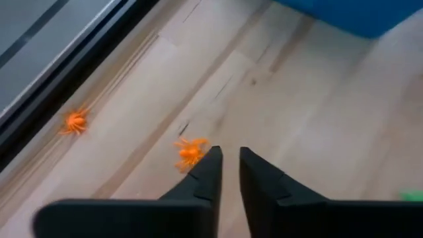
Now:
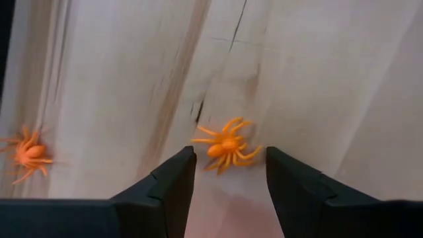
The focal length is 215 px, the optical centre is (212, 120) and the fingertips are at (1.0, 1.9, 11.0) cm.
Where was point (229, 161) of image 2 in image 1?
[189, 162]
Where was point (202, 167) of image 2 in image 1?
[174, 162]
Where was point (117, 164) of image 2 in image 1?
[123, 144]
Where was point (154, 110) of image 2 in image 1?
[159, 120]
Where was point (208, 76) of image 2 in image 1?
[196, 111]
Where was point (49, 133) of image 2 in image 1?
[93, 114]
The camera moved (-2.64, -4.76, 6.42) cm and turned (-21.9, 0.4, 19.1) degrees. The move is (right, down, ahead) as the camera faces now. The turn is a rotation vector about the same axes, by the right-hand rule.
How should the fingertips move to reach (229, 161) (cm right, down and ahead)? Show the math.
Match in image 1: (189, 162)
Lens distortion: small
With the camera's turn undone = (189, 162) rotated by (21.9, -0.4, -19.1) degrees = (189, 86)
Disparity in y = 86 − 161 = -75 px
Pixels from centre = 86 − 120 = -34 px
Depth = (focal length × move down − pixels from centre × move ahead) / disparity = (215 × (-4.76) − (-34) × 6.42) / (-75) = (-1023.4 − (-218.28)) / (-75) = -805.12 / (-75) = 10.7 cm
Right of the camera = (x − centre x) × depth / focal length = (229 − 212) × 10.7 / 215 = 0.8 cm
Down from the camera = (y − centre y) × depth / focal length = (161 − 120) × 10.7 / 215 = 2.0 cm
From the fingertips = (right, down, depth) − fingertips = (0.8, 2.0, 10.7) − (1.0, 1.9, 11.0) = (-0.2, 0.1, -0.3) cm
Between the fingers? yes
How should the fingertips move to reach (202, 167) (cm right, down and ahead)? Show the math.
Match in image 1: (174, 162)
Lens distortion: small
With the camera's turn undone = (174, 162) rotated by (21.9, -0.4, -19.1) degrees = (175, 91)
Disparity in y = 91 − 167 = -76 px
Pixels from centre = 91 − 120 = -29 px
Depth = (focal length × move down − pixels from centre × move ahead) / disparity = (215 × (-4.76) − (-29) × 6.42) / (-76) = (-1023.4 − (-186.18)) / (-76) = -837.22 / (-76) = 11.0 cm
Right of the camera = (x − centre x) × depth / focal length = (202 − 212) × 11.0 / 215 = -0.5 cm
Down from the camera = (y − centre y) × depth / focal length = (167 − 120) × 11.0 / 215 = 2.4 cm
From the fingertips = (right, down, depth) − fingertips = (-0.5, 2.4, 11.0) − (1.0, 1.9, 11.0) = (-1.5, 0.5, 0.0) cm
Between the fingers? yes
